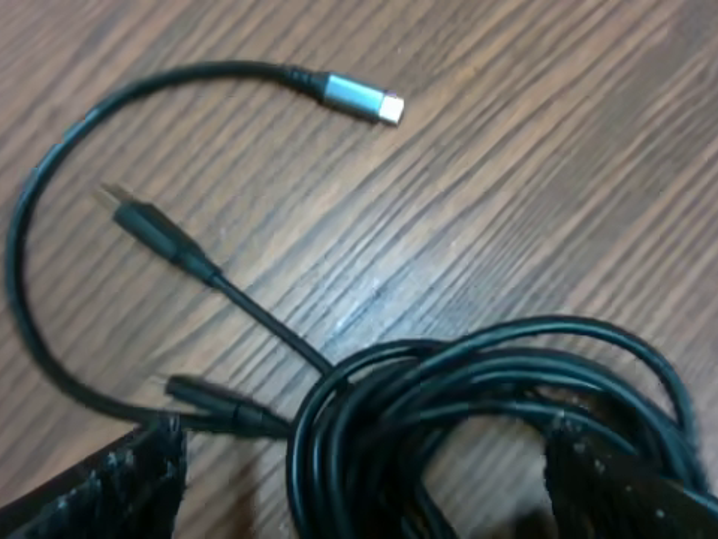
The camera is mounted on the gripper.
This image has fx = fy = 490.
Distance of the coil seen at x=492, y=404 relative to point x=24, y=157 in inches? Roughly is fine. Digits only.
7
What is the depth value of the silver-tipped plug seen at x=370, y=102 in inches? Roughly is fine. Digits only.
7
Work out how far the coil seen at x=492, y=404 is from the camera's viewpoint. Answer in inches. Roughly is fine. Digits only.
5
